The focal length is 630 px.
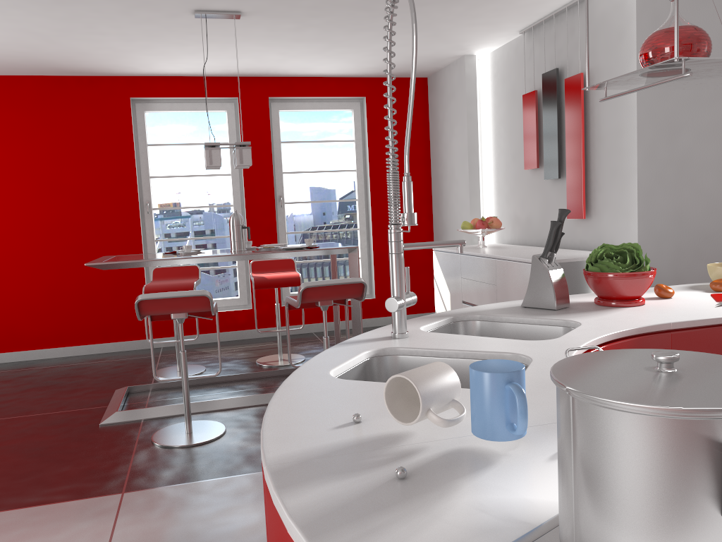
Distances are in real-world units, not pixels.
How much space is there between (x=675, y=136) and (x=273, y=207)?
3941 millimetres

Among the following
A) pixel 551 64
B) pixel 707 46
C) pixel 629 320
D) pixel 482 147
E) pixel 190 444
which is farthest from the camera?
pixel 482 147

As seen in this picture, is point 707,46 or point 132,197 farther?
point 132,197

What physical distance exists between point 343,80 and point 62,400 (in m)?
3.97

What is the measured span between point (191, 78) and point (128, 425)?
3.55 meters

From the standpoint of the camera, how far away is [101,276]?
595 centimetres

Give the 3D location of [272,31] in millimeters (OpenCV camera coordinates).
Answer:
(-662, -1790, 4676)

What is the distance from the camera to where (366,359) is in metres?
1.59

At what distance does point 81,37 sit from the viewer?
4.60 metres

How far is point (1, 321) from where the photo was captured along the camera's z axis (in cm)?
576

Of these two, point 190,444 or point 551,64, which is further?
point 551,64

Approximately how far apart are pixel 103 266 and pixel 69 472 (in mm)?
1237

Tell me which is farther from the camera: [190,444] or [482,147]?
[482,147]

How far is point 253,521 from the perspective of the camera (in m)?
2.55

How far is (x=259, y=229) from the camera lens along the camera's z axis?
629 centimetres

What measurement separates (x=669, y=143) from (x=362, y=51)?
2.91 m

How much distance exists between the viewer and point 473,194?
5.83m

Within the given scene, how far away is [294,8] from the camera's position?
4.17m

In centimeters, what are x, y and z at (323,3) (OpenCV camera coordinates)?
(-25, -176, 411)

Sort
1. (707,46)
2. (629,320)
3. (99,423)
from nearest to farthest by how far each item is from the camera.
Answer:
1. (629,320)
2. (707,46)
3. (99,423)

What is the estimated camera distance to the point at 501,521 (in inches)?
27.7

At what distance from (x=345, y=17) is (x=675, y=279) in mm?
2791

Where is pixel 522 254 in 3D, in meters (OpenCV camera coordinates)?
(1.12, -0.11, 4.32)
